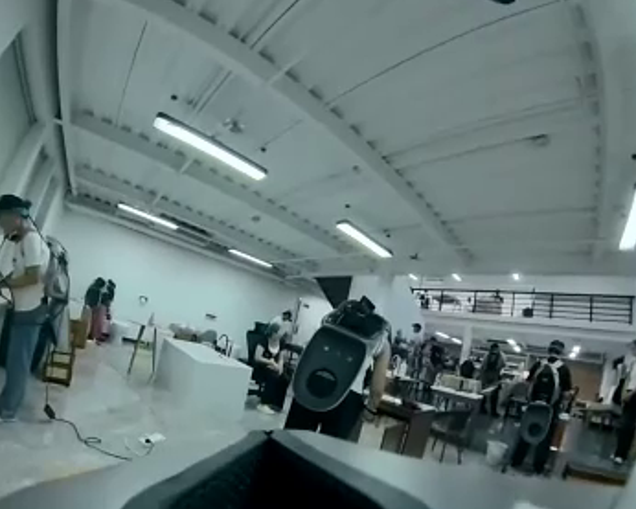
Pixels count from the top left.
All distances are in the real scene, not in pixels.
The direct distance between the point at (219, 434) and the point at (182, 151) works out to 308 cm.
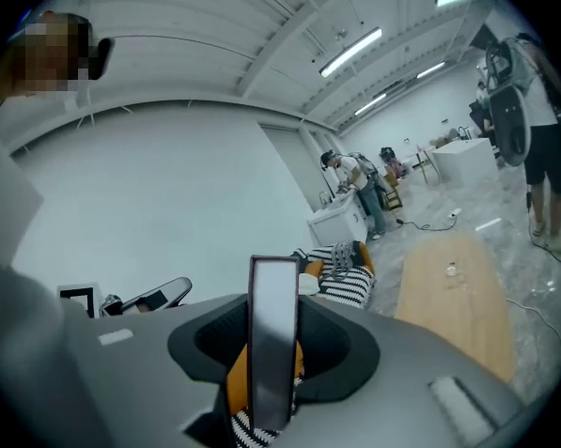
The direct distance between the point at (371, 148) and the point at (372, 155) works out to 22 cm.
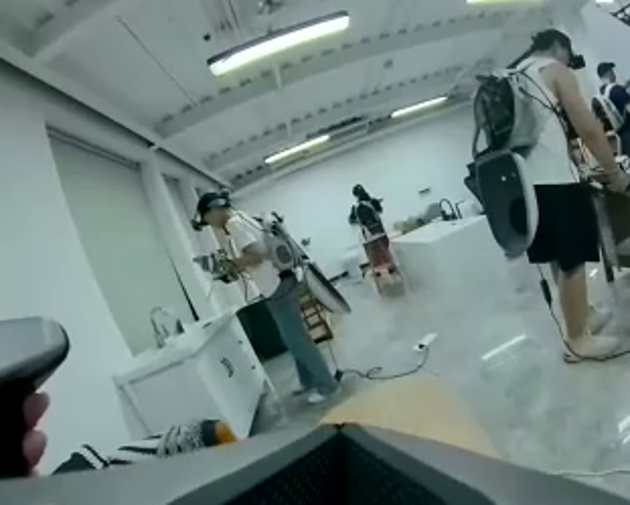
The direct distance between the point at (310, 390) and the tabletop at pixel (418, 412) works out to 133 cm.
